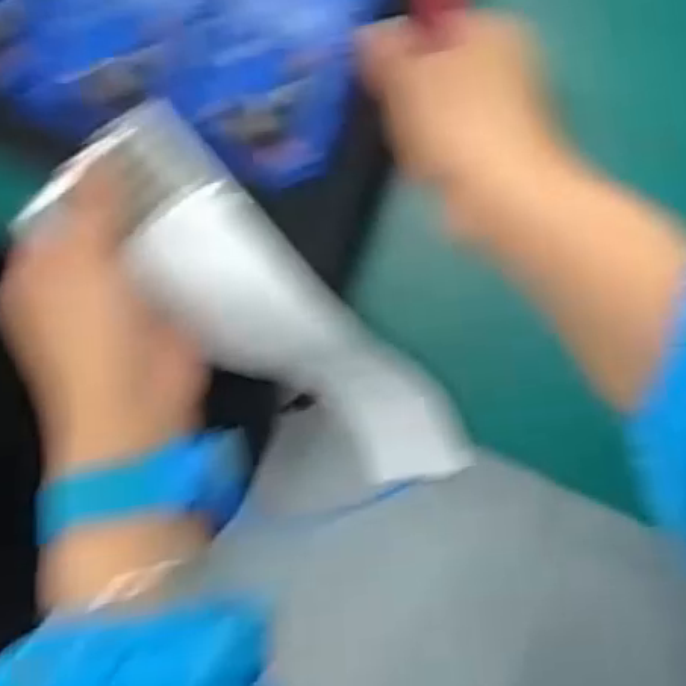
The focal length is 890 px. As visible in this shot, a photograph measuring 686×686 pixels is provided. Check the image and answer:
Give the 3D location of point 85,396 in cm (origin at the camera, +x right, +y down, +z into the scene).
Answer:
(-10.0, 1.8, 36.7)

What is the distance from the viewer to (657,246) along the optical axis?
28.5 cm

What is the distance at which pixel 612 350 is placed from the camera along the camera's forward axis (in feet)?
0.965

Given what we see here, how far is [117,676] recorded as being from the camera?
1.049 feet

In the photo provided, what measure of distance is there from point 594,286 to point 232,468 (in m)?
0.167

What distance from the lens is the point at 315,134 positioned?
0.393m

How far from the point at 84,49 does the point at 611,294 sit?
292 millimetres

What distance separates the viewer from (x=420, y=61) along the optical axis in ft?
1.139

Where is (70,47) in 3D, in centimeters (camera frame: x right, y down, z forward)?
(-13.4, -14.7, 43.6)

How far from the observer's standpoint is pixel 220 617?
0.348 m

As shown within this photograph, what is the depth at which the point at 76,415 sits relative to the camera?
0.363m

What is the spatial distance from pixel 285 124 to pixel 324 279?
0.238ft

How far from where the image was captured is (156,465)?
1.176 ft

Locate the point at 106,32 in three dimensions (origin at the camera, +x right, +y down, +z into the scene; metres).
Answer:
(-0.117, -0.156, 0.437)

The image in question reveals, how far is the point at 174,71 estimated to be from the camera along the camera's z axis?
42.2 cm
